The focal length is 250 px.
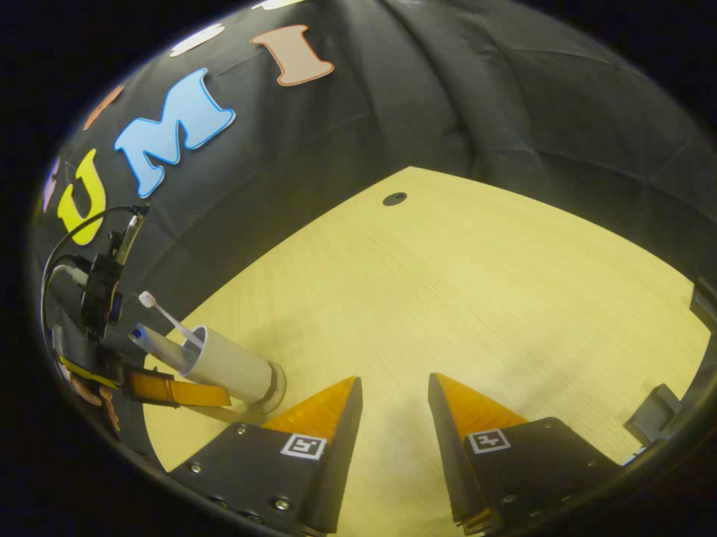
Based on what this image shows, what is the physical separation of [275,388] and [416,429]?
6.22 inches

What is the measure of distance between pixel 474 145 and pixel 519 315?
1.871ft

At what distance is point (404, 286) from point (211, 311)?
44.2 centimetres

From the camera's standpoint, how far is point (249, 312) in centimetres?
39.4

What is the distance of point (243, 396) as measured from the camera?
0.658 ft

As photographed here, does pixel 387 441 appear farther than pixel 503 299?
No

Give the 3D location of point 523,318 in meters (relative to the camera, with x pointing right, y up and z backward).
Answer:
(0.147, -0.048, -0.181)

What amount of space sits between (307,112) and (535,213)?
50.4 cm

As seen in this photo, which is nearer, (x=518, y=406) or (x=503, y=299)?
(x=518, y=406)

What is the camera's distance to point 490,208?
0.315m

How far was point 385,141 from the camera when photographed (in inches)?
21.15

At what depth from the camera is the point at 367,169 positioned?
22.38 inches

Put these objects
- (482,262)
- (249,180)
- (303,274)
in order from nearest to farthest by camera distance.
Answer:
(482,262)
(303,274)
(249,180)

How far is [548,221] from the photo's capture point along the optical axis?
24.3 centimetres

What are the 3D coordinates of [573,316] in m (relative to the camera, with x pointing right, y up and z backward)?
(0.190, -0.043, -0.153)

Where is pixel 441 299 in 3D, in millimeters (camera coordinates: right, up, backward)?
(86, -35, -243)

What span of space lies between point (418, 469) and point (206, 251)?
2.120 feet

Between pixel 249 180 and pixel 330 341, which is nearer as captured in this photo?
pixel 330 341

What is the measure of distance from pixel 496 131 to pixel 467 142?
0.156 metres

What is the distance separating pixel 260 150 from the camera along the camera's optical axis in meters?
0.460

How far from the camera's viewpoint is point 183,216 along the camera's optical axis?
0.474m

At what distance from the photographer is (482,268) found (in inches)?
9.66

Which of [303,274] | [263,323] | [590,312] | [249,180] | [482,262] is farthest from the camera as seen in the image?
[249,180]
